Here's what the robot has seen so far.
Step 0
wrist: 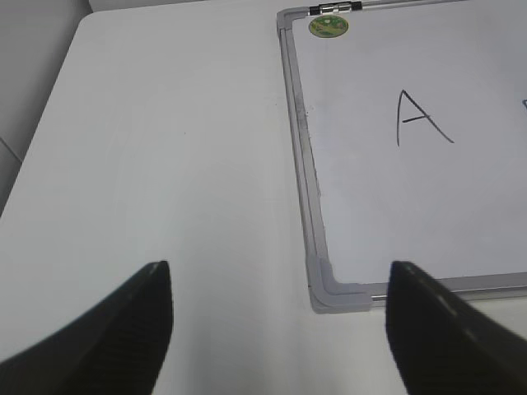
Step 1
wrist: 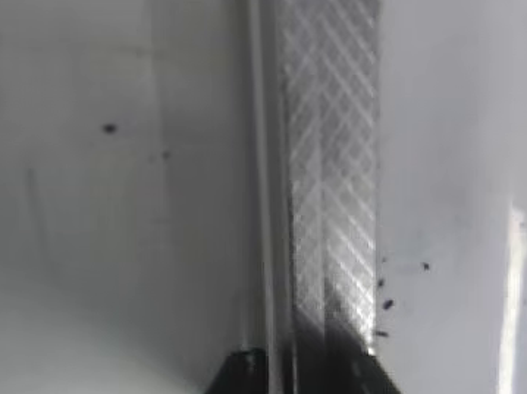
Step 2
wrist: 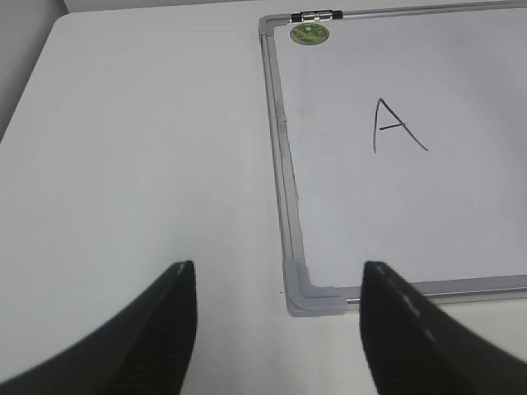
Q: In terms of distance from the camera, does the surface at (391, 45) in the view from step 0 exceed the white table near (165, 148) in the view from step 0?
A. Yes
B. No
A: A
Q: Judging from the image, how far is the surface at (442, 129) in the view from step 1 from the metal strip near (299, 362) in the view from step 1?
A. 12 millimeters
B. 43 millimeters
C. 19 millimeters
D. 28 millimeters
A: B
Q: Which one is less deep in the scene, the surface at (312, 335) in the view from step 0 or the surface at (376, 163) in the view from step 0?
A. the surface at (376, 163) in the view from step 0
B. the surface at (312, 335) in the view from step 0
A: B
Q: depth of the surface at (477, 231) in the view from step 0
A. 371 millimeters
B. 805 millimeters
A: A
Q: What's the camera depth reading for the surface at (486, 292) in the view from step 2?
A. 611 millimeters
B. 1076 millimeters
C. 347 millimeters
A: C
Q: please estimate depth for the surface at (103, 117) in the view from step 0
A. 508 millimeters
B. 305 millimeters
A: A
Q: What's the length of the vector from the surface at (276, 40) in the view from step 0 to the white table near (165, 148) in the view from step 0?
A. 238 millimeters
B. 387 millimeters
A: A
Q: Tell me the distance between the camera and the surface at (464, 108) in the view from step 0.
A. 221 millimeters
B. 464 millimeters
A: B
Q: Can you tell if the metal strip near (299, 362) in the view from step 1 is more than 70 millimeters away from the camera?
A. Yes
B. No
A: A
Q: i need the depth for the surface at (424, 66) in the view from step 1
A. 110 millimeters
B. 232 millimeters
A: A
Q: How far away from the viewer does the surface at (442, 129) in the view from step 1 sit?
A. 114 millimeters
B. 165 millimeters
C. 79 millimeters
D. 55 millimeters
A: A
